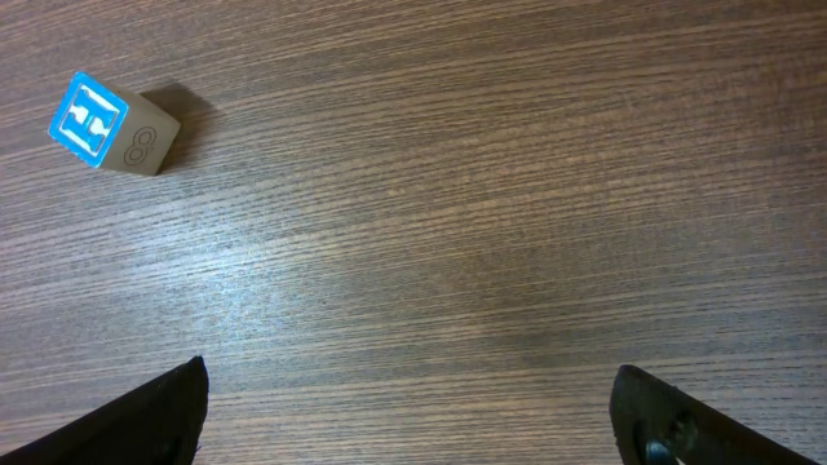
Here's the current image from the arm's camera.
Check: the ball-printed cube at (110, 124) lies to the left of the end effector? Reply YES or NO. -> YES
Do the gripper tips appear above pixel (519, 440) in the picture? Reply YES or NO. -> YES
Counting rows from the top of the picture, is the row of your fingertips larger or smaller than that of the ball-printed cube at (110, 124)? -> larger
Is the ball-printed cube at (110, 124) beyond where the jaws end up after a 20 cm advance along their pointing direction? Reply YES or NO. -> NO
